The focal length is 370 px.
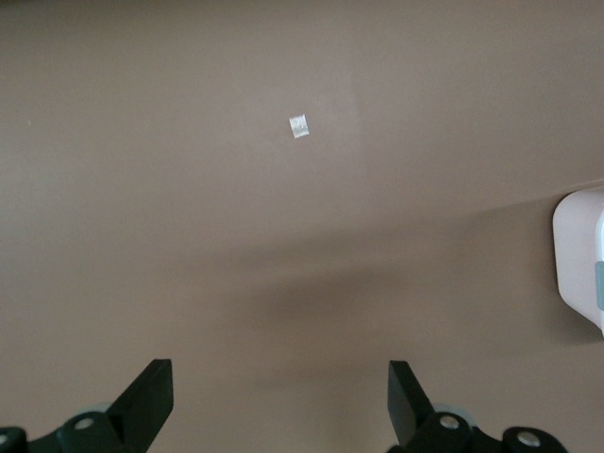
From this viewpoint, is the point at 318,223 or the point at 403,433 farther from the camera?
the point at 318,223

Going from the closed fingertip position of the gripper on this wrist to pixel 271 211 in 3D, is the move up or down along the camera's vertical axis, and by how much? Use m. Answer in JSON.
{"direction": "up", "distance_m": 0.092}

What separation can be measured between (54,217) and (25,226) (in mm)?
52

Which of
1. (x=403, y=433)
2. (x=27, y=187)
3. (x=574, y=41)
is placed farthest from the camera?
(x=27, y=187)

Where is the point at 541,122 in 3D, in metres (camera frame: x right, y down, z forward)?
(0.359, -0.165, 0.550)

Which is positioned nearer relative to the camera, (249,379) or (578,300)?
(578,300)

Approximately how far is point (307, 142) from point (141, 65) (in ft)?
0.909

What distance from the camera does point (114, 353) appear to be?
2.083ft

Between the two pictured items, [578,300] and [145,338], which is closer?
[578,300]

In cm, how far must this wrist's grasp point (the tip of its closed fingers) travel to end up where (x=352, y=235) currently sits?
43.6

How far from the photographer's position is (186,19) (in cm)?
53.7

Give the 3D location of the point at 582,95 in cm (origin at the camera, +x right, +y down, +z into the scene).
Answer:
(41.5, -20.2, 54.2)

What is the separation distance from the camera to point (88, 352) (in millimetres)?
636

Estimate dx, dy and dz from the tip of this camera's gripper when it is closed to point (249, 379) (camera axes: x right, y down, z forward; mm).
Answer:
(-86, 198, 473)

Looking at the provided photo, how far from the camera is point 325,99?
55.3 cm

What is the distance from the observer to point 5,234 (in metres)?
0.603

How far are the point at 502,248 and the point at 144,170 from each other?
1.921ft

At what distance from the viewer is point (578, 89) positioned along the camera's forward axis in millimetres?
541

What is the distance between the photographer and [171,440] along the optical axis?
2.173ft

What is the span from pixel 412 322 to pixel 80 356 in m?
0.580

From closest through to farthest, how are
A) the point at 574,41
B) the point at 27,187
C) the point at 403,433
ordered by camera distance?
the point at 403,433 < the point at 574,41 < the point at 27,187

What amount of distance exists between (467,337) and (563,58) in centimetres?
45.3

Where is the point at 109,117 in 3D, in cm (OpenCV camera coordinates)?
(-30.4, -17.6, 56.6)

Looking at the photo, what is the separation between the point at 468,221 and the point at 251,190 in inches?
13.70

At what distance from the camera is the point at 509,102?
54.6cm

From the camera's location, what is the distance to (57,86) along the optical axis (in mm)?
559

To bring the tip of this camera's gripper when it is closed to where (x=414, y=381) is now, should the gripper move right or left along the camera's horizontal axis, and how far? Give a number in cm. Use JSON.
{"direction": "right", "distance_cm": 5.1}
